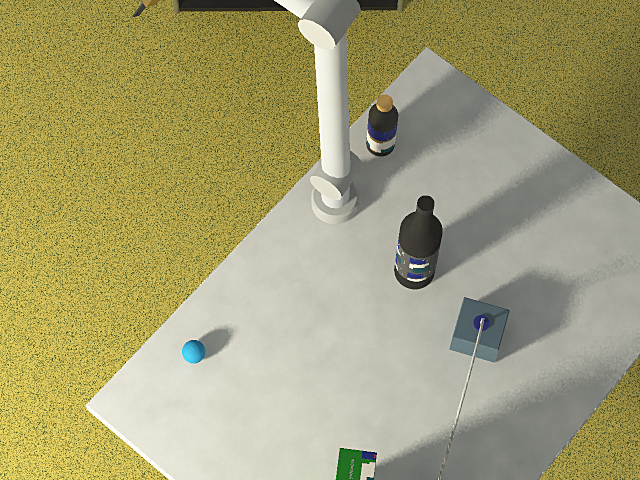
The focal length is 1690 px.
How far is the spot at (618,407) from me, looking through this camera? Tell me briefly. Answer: Close to 3.75 m.
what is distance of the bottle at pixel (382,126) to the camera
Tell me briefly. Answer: Looks like 3.14 m.
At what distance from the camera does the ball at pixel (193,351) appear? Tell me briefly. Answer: Around 3.04 m.
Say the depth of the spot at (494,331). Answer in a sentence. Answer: The spot at (494,331) sits about 3.04 m away.
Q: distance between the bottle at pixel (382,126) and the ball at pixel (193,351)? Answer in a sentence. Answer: I'd say 0.55 m.
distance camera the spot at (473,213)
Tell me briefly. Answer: Close to 3.21 m.
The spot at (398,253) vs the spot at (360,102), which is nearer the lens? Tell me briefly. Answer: Going with the spot at (398,253).
